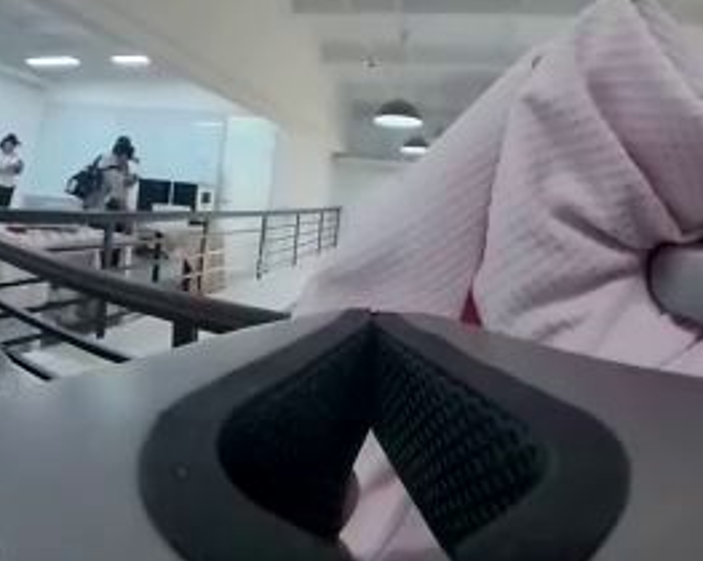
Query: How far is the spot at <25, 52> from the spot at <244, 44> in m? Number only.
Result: 3.95
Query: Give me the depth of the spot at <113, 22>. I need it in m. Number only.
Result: 1.92
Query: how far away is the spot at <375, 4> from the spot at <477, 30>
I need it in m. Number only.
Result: 1.49
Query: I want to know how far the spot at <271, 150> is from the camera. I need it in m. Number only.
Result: 5.05
